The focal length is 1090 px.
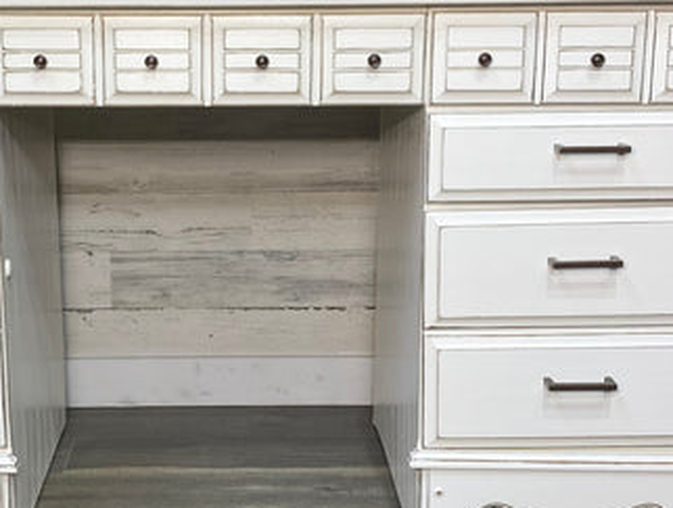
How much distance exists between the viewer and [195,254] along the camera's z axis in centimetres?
247

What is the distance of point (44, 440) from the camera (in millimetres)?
2195

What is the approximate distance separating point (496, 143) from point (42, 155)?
3.10ft

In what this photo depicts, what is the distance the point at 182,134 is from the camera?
94.5 inches

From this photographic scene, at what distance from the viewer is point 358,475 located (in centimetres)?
227

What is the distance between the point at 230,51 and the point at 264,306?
0.89 m

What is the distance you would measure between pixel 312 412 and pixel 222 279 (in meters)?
0.37

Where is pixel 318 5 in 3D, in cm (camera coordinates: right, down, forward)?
(-3, -40, 172)

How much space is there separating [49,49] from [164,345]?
0.98 meters

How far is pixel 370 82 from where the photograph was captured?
177 centimetres

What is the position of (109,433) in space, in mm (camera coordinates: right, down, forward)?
(-504, 400, 2410)

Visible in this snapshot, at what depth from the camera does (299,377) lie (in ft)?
8.40

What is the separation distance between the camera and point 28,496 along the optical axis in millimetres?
2016

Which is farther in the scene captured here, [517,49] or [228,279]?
[228,279]

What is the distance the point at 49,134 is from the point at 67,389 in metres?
0.63

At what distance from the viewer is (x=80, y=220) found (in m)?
2.43

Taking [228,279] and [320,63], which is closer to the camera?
[320,63]

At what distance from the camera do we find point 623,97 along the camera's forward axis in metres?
1.81

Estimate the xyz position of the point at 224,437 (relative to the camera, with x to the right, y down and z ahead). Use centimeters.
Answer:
(-25, 40, 241)

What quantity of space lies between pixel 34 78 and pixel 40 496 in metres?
0.88

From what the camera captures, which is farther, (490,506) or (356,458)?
(356,458)
